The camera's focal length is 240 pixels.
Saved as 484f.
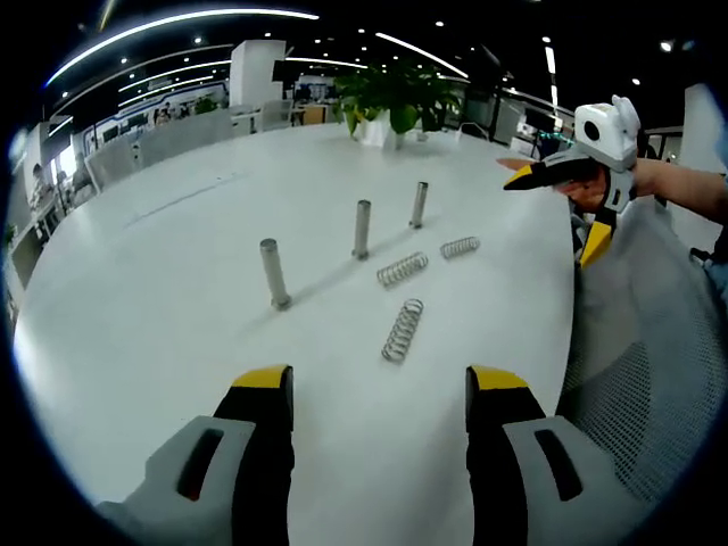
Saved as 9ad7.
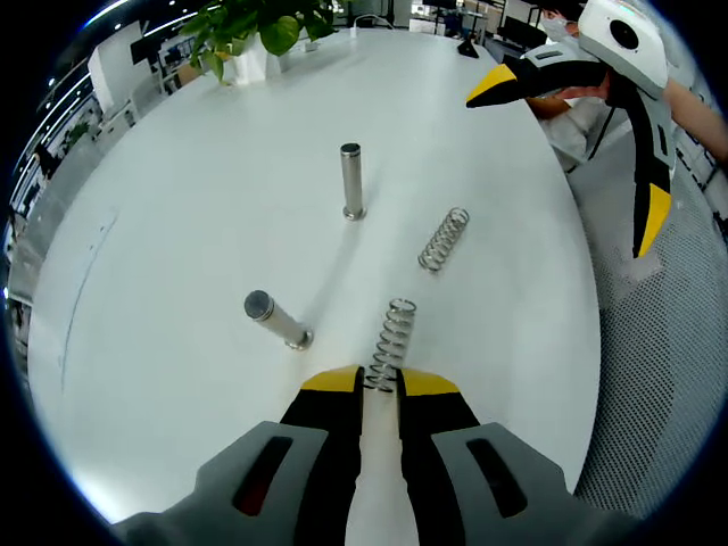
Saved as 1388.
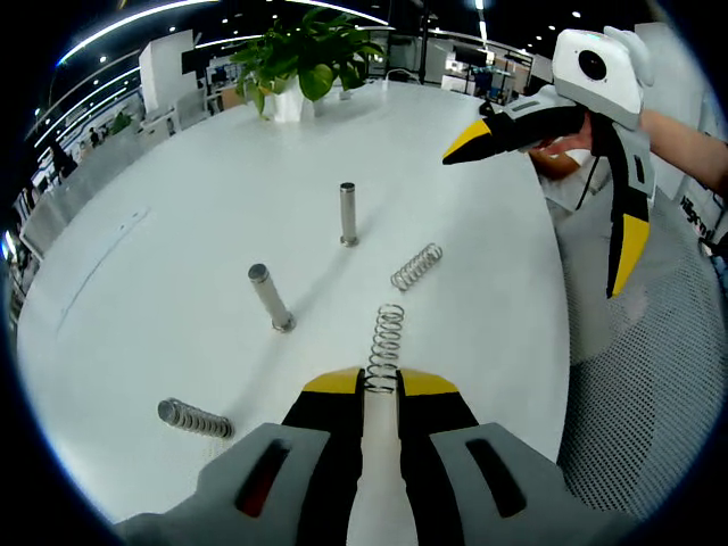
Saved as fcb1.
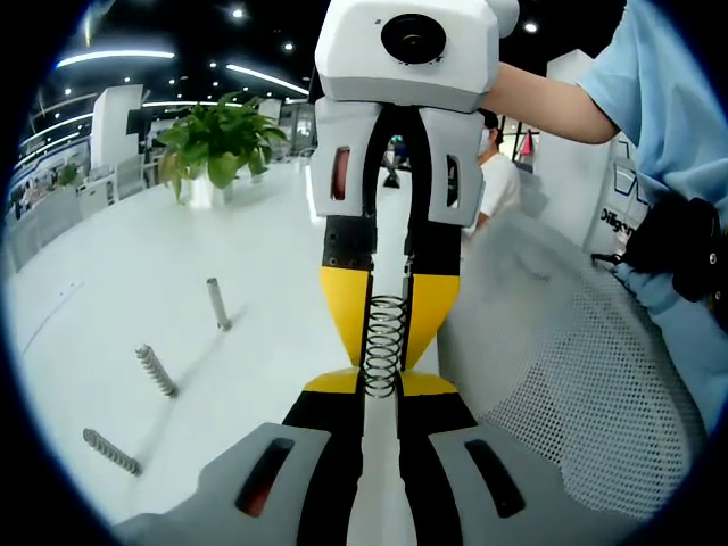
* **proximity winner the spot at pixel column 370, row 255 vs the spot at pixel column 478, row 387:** The spot at pixel column 370, row 255.
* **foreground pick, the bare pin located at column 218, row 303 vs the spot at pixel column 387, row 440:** The spot at pixel column 387, row 440.
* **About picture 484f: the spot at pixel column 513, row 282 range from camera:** 231mm.
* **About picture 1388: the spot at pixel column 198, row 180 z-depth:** 314mm.
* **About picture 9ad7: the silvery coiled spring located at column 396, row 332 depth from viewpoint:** 135mm.
